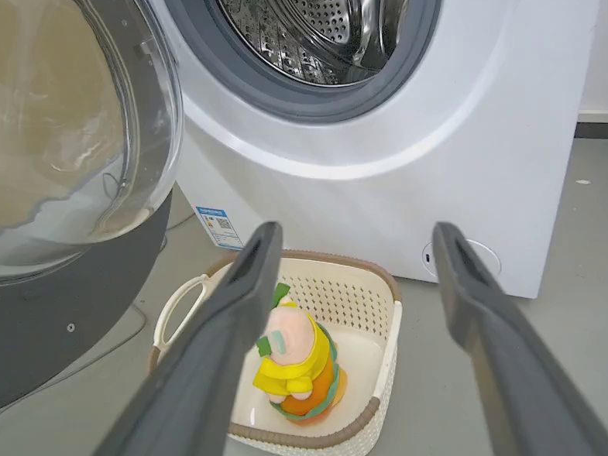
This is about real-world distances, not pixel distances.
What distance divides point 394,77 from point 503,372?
0.400 m

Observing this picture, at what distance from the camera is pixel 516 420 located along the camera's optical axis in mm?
60

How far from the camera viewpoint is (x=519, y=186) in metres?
0.416

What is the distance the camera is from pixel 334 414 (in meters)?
0.513

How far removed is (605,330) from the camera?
49.8cm

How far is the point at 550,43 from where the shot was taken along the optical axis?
0.305 m

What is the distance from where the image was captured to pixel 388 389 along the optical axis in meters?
0.445

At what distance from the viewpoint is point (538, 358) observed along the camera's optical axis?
0.067 metres

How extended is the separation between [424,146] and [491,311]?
396mm

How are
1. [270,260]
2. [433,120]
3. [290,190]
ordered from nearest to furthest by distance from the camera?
[270,260] < [433,120] < [290,190]

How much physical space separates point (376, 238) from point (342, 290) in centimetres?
9.7

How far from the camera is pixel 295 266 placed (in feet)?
1.883

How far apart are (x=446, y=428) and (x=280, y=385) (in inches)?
8.63

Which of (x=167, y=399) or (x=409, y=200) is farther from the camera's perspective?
(x=409, y=200)

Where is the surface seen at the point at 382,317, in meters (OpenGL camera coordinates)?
(0.114, -0.130, -0.547)

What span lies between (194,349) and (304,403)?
1.494 ft

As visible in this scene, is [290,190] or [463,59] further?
[290,190]

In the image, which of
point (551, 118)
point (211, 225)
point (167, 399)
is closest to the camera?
point (167, 399)

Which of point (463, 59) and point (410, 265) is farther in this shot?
point (410, 265)

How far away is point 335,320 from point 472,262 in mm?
535

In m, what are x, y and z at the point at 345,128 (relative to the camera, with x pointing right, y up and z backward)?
(0.055, 0.131, -0.489)

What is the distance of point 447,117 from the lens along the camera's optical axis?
0.414 metres

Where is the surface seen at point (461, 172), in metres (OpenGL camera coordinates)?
(0.190, 0.068, -0.437)
